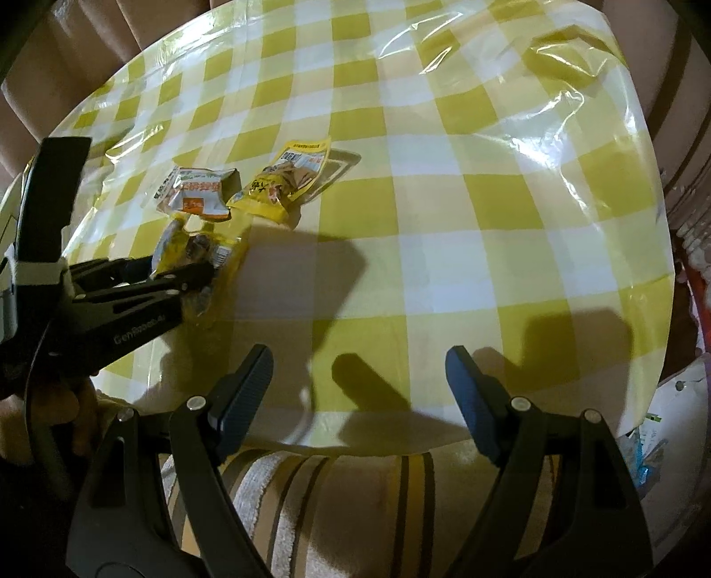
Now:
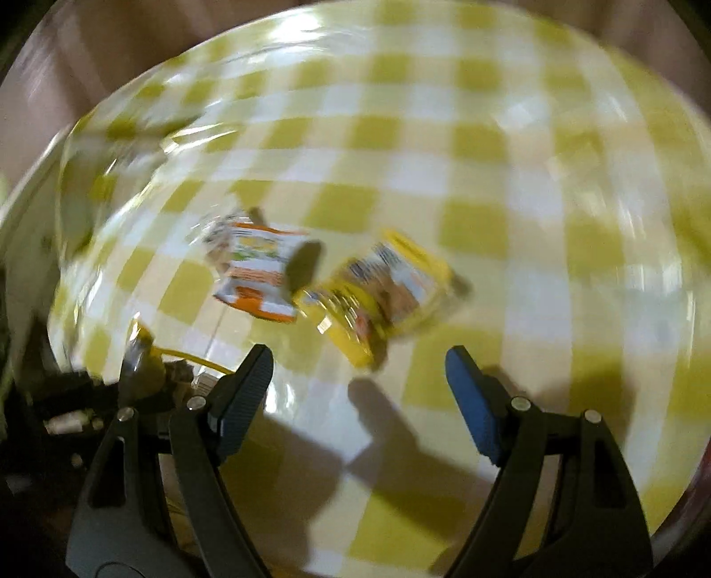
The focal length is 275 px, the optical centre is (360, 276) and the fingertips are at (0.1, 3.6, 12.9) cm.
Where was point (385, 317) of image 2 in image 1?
[291, 185]
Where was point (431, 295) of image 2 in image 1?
[324, 164]
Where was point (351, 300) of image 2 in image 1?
[266, 183]
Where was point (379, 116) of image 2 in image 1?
[275, 78]
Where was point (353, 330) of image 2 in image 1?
[269, 199]
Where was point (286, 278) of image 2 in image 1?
[219, 190]
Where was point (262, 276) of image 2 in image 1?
[204, 185]
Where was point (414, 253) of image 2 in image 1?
[310, 147]
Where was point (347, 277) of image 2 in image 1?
[262, 174]
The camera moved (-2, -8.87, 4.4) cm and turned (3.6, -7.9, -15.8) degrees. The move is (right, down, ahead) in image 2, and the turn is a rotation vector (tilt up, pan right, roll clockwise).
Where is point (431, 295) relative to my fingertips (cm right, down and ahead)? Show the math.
In image 1: (324, 164)
Lens distortion: too large to triangulate
Depth: about 16.6 cm
Right of the camera = (x - centre x) * depth / focal length = (431 - 360) * 16.6 / 275 = 4.3 cm
Down from the camera = (y - centre y) * depth / focal length = (295 - 276) * 16.6 / 275 = 1.1 cm
From the fingertips = (right, down, depth) - fingertips = (4.3, 1.1, 16.6) - (0.1, 3.6, 12.9) = (4.2, -2.5, 3.7) cm
Between the fingers? no
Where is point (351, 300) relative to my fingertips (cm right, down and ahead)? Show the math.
In image 1: (266, 183)
Lens distortion: too large to triangulate
Depth: about 16.4 cm
Right of the camera = (x - centre x) * depth / focal length = (351 - 360) * 16.4 / 275 = -0.5 cm
Down from the camera = (y - centre y) * depth / focal length = (300 - 276) * 16.4 / 275 = 1.4 cm
From the fingertips = (right, down, depth) - fingertips = (-0.5, 1.4, 16.4) - (0.1, 3.6, 12.9) = (-0.6, -2.2, 3.5) cm
Between the fingers? no
